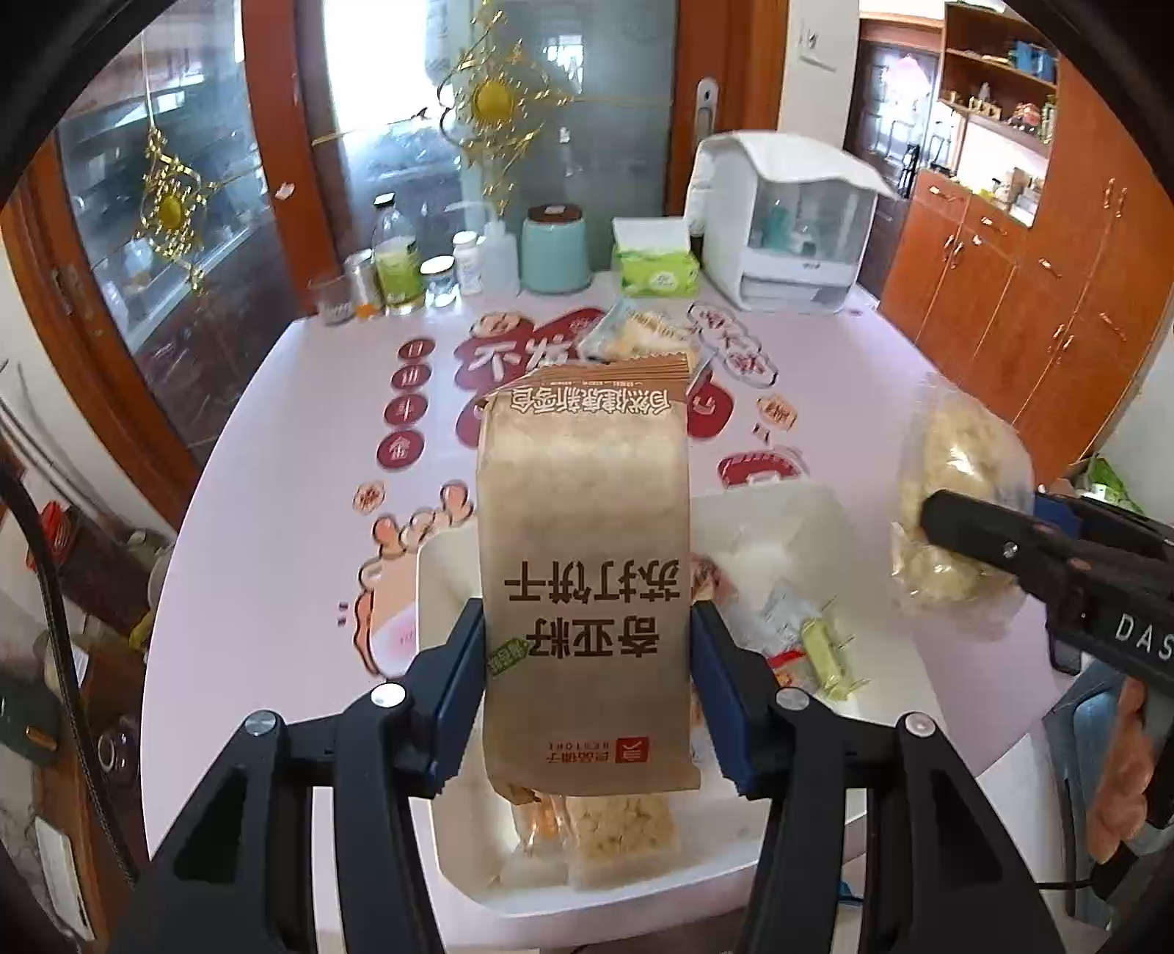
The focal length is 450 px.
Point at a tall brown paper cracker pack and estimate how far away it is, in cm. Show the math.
Location: (584, 558)
Endpoints: (482, 583), (690, 577)
Apparent size = √((690 − 482)² + (583 − 577)²) = 208 px
Physical size ≈ 5.2 cm
Depth = focal length × physical size ÷ apparent size = 450 × 5.2 ÷ 208 = 11.2 cm
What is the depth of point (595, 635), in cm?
10.7
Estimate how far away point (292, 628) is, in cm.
32.5
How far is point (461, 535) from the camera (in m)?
0.293
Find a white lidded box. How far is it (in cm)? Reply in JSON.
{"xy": [790, 220], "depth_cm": 53.8}
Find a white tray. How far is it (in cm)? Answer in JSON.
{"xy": [446, 823], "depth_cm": 18.8}
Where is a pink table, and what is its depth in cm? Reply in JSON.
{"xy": [279, 454], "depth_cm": 45.4}
